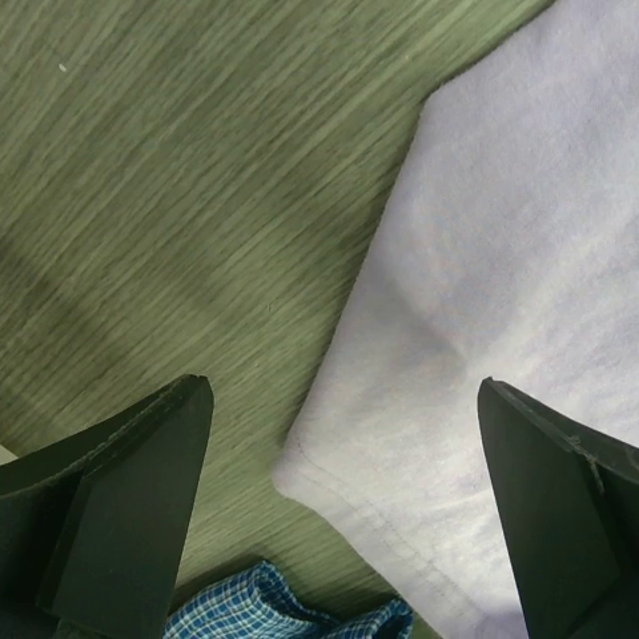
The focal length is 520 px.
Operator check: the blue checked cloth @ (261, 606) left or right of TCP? Left, judging by the image.
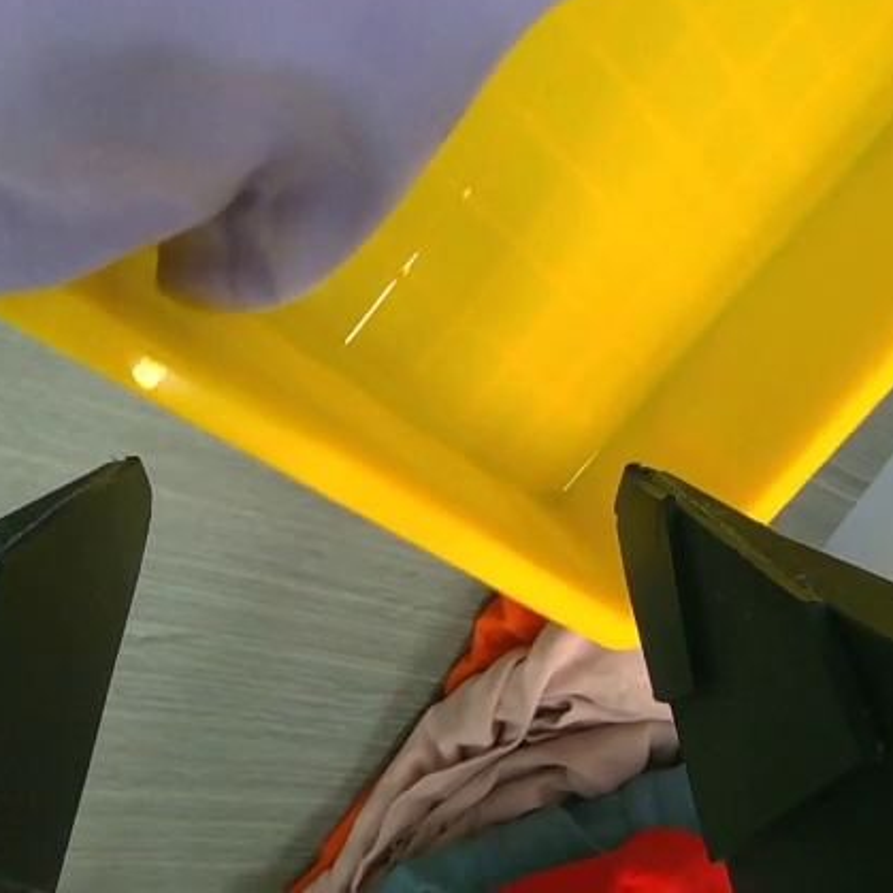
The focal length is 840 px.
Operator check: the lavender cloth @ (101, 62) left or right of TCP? Left, judging by the image.
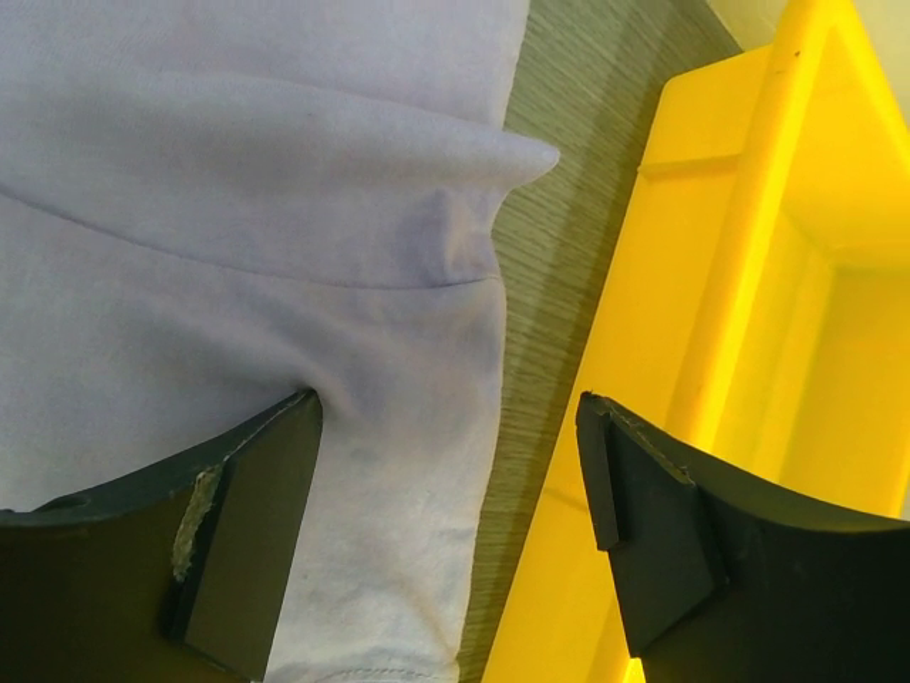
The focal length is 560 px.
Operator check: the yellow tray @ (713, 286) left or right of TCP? Right, judging by the image.
